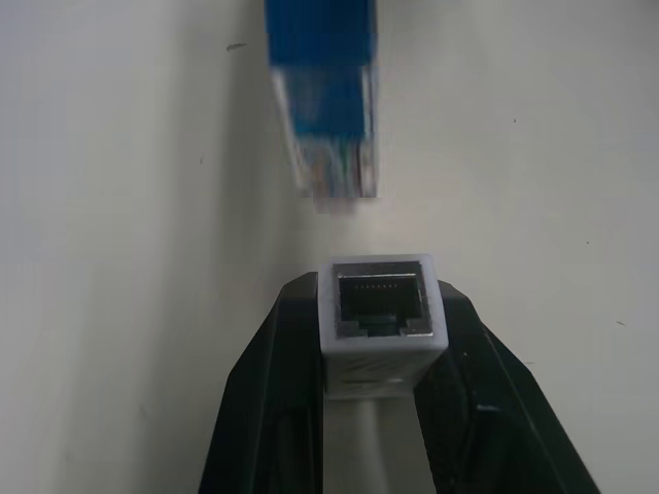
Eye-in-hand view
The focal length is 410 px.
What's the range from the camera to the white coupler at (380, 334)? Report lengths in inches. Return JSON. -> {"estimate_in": 2.7}
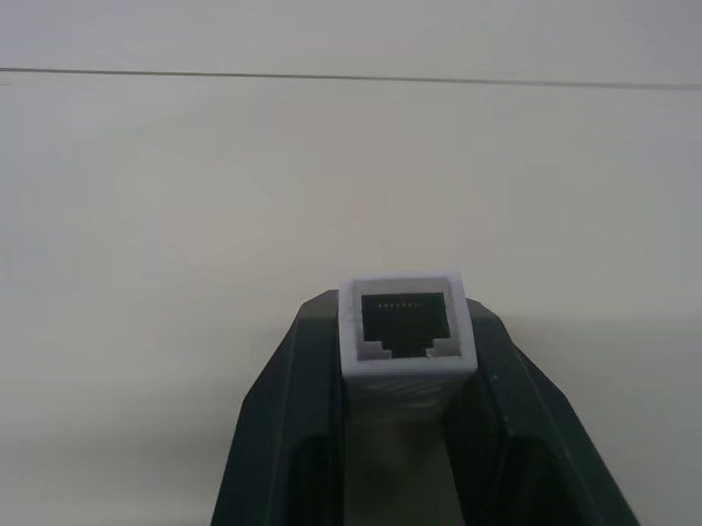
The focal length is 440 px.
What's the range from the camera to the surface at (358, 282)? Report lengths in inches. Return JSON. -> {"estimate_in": 2.8}
